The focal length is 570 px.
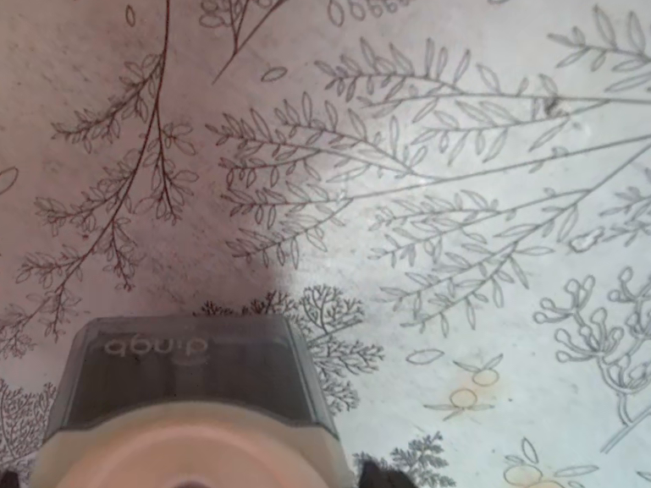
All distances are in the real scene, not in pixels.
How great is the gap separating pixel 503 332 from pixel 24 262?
0.424 ft

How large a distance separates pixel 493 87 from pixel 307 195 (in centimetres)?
4.5

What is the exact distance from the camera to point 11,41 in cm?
11.5

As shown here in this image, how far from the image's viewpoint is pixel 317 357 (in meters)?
0.168

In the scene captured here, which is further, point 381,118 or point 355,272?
point 355,272

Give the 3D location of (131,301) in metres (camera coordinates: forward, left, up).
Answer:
(0.156, 0.055, -0.015)

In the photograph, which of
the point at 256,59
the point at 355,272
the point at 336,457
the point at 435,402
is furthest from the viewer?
the point at 435,402

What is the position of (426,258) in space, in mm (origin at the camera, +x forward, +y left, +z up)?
(151, -22, -3)

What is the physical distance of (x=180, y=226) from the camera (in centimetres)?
14.4

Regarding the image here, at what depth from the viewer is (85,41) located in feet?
0.383

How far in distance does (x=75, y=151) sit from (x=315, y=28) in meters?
0.064

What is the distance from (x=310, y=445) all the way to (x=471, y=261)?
70 millimetres

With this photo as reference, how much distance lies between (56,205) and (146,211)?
0.98 inches

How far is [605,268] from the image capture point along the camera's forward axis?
0.154 meters

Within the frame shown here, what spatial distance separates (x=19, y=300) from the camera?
0.509 feet

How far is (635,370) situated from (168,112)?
0.132 metres

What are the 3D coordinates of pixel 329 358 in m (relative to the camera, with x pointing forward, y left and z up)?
(0.168, 0.001, -0.029)

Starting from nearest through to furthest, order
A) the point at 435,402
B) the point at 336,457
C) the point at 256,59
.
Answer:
the point at 336,457 → the point at 256,59 → the point at 435,402

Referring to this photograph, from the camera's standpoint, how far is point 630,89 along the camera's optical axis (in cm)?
13.1

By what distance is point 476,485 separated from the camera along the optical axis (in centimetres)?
19.5

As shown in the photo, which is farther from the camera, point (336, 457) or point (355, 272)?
point (355, 272)

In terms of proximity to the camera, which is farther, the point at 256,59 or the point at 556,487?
the point at 556,487

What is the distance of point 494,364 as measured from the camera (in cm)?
17.0
